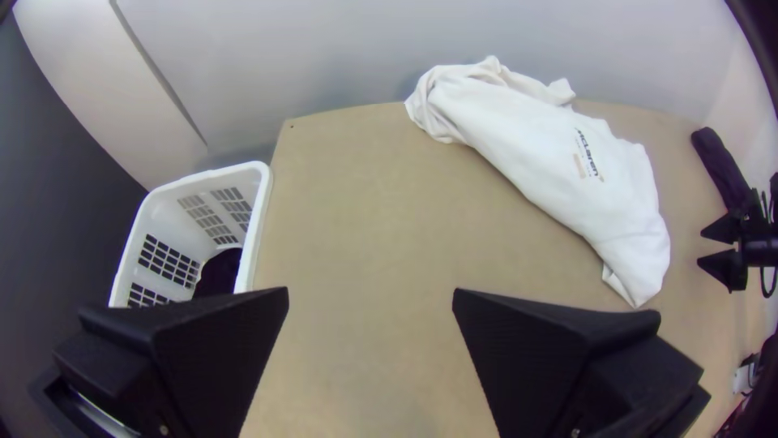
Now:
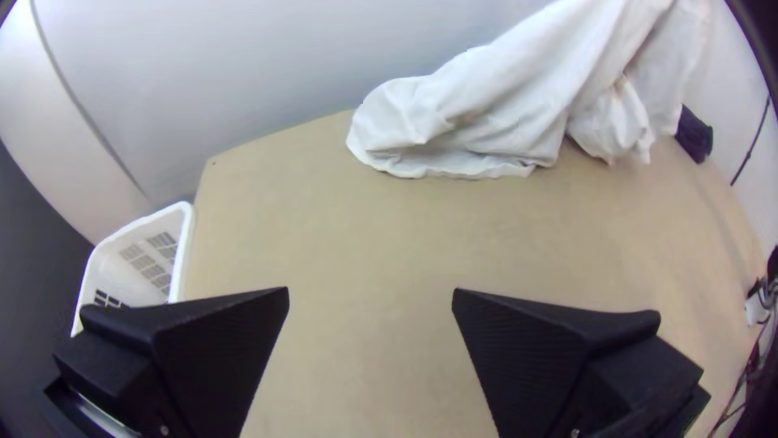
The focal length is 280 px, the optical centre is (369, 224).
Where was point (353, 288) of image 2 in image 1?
[431, 276]
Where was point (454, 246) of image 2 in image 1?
[521, 254]
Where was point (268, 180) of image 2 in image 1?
[352, 155]
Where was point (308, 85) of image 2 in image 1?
[393, 62]
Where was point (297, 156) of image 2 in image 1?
[382, 136]
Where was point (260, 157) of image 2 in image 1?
[343, 129]
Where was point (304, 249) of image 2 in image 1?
[388, 232]
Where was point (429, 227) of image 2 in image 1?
[503, 232]
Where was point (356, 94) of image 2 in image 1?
hidden
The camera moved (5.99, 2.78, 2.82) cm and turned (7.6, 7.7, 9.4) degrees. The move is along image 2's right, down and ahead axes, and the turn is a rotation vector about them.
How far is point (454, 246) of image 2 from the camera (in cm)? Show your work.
Same point in image 1: (521, 254)
Lens distortion: too large to triangulate
Estimated depth ≈ 30.0 cm
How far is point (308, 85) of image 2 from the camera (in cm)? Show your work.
Same point in image 1: (393, 62)
Lens distortion: too large to triangulate
Estimated depth ≈ 54.9 cm
